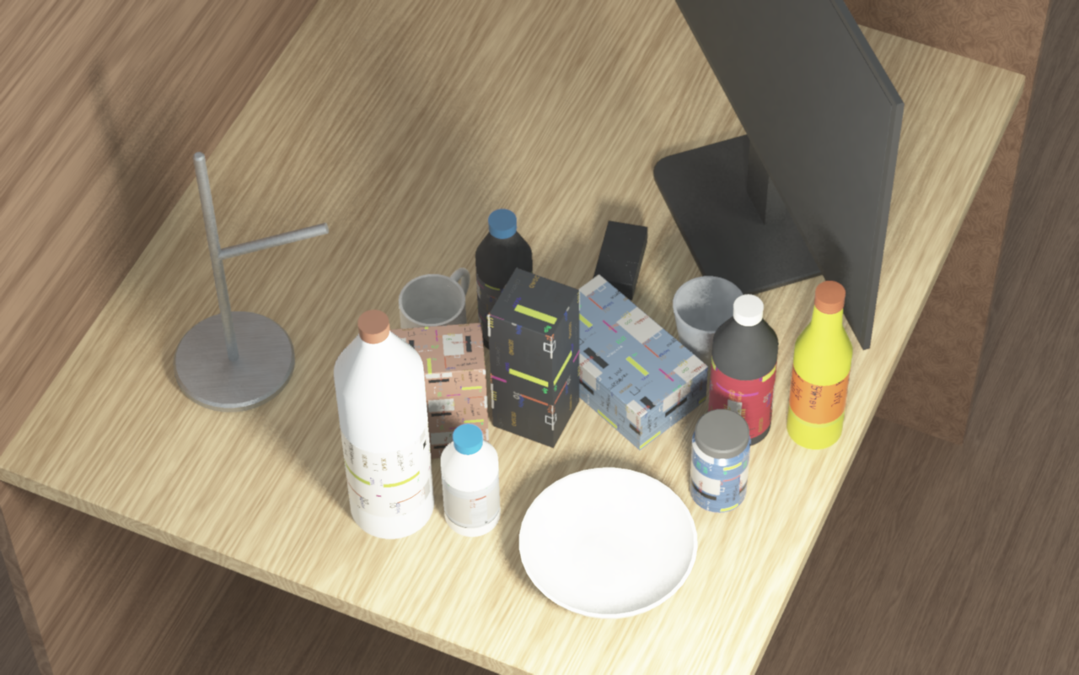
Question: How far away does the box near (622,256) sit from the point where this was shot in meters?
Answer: 2.94

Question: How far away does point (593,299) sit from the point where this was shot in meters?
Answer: 2.86

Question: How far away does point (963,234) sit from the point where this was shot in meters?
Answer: 3.40

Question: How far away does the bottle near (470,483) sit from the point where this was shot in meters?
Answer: 2.68

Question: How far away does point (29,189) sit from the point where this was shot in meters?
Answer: 2.69

